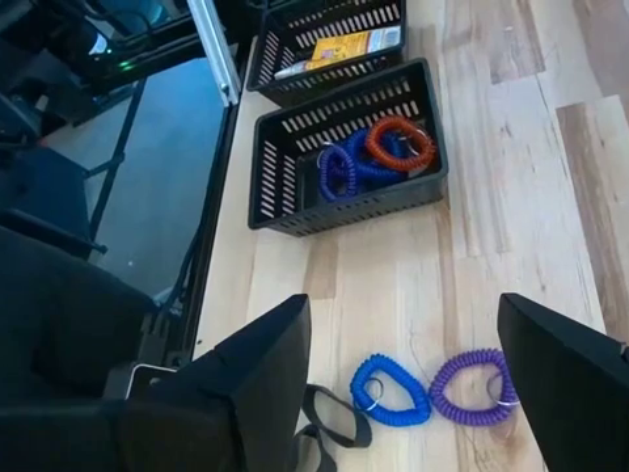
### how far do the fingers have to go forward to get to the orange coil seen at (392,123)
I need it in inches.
~10.6 inches

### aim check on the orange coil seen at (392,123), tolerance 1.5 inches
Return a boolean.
true

